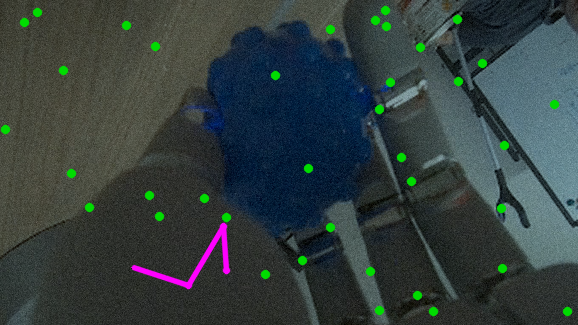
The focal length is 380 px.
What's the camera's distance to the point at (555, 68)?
Around 6 ft.
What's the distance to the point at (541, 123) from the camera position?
Around 6 ft.
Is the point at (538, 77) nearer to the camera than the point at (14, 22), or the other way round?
The point at (14, 22).
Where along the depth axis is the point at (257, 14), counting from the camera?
Around 1 ft.
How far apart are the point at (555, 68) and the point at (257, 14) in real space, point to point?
Around 6 ft.
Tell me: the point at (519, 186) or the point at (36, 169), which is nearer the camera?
The point at (36, 169).
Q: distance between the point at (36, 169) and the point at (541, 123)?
Around 7 ft.
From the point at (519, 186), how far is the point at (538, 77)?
Around 2 ft.
